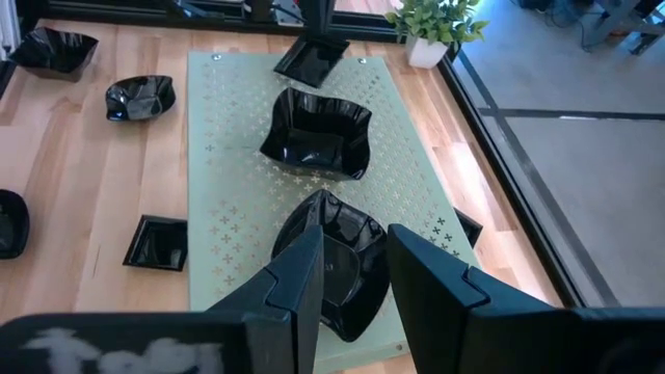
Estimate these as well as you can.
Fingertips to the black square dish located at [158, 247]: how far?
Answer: 34.3 cm
